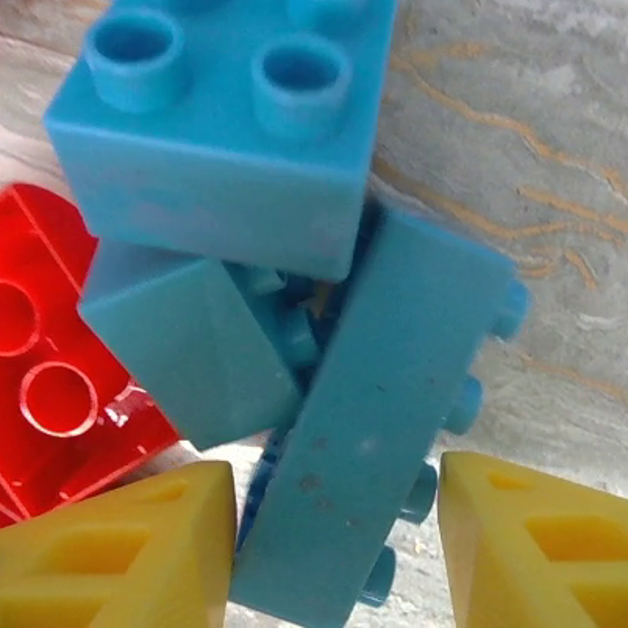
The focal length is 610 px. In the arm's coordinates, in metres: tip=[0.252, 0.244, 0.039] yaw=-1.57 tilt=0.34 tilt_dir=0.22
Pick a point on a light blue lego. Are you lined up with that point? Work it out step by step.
Light blue lego: at (360, 410)
Spot straight below the gripper: (337, 484)
Offset right in the picture ~ 0.004 m
Offset up in the picture ~ 0.015 m
Picture right, in the arm's axes = (cos(yaw), sin(yaw)) = (cos(-1.57), sin(-1.57)) = (0.001, -1.000)
Picture up, in the arm's axes = (-sin(yaw), cos(yaw)) = (1.000, 0.001)
Move = offset right * picture right + offset up * picture up = 0.004 * (0.001, -1.000) + 0.015 * (1.000, 0.001) = (0.015, -0.004) m
New position = tip + move = (0.252, 0.244) + (0.015, -0.004) = (0.267, 0.240) m
Distance to move = sqrt(0.015**2 + (-0.004)**2) = 0.016 m
Lined up (within 0.02 m)? 0.016 < 0.02, so yes
